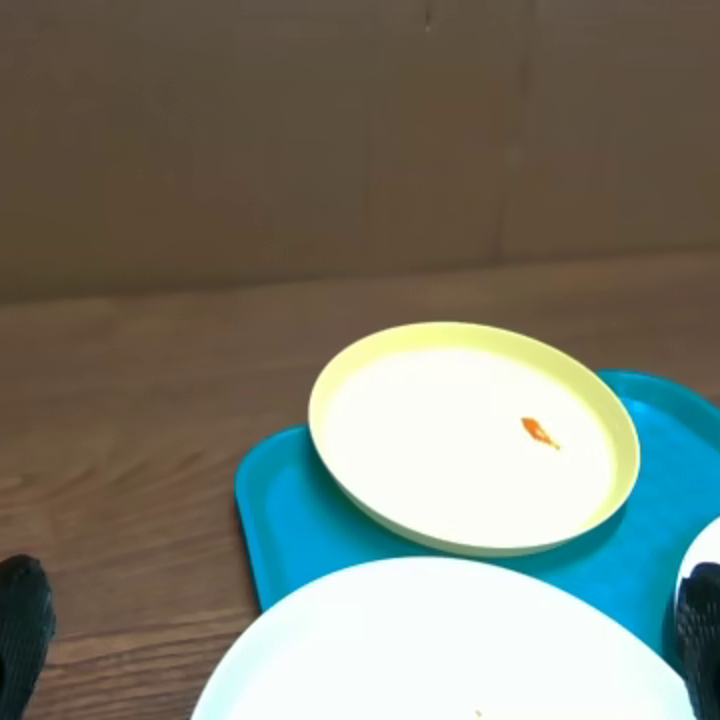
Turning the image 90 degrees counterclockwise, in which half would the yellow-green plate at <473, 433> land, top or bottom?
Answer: top
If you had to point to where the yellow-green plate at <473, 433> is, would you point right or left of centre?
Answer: right
